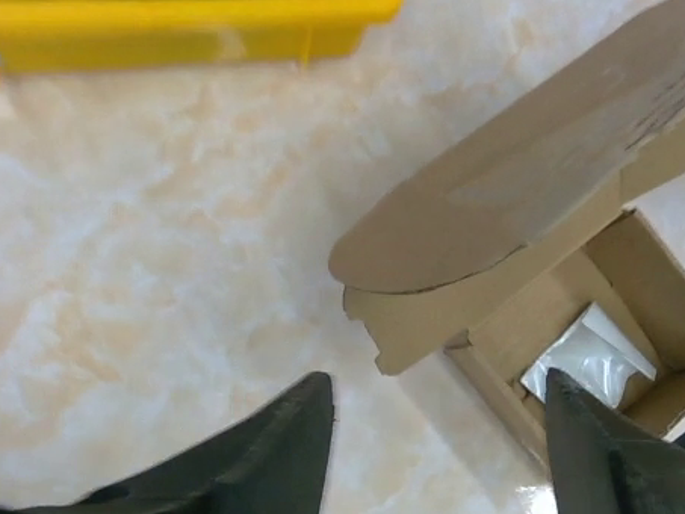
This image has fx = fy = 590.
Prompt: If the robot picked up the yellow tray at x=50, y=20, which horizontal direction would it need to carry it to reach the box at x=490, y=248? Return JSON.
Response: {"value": "right"}

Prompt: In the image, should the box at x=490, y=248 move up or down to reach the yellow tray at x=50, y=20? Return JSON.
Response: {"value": "up"}

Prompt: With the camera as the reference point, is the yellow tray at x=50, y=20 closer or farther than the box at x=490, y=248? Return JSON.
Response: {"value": "farther"}

